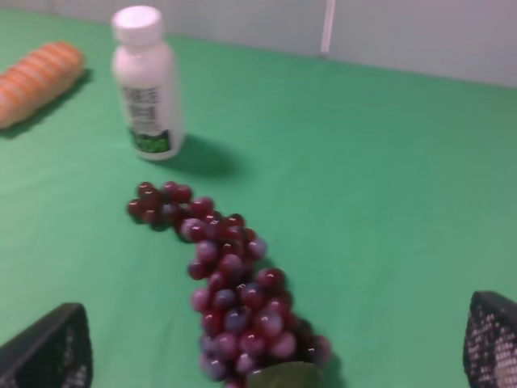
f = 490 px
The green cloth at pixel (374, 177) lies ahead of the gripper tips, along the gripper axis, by 385 millimeters.
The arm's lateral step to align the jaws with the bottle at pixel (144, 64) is 102 millimeters left.
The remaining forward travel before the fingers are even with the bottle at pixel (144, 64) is 342 millimeters.
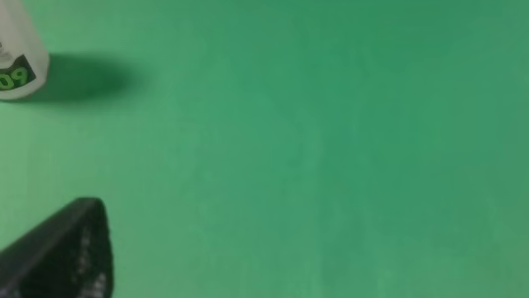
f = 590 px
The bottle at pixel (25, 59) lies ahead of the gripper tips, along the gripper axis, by 334 millimeters.
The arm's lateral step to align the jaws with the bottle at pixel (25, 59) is 226 millimeters left.
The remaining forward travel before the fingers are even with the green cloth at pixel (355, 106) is 330 millimeters.
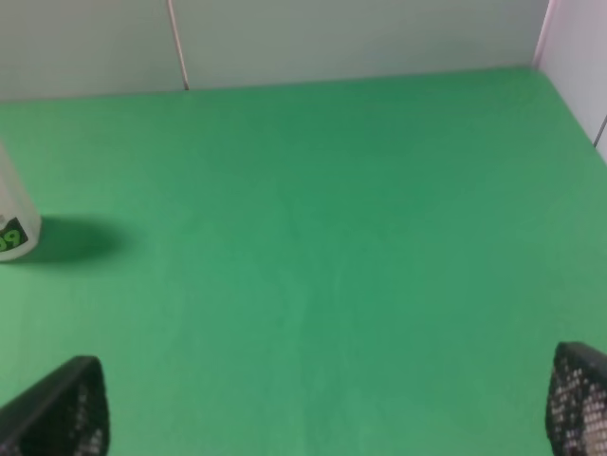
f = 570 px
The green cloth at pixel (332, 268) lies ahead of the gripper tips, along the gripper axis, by 330 millimeters.
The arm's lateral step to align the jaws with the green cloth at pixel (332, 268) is 23 millimeters right.
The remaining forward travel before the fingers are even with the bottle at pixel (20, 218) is 336 millimeters.
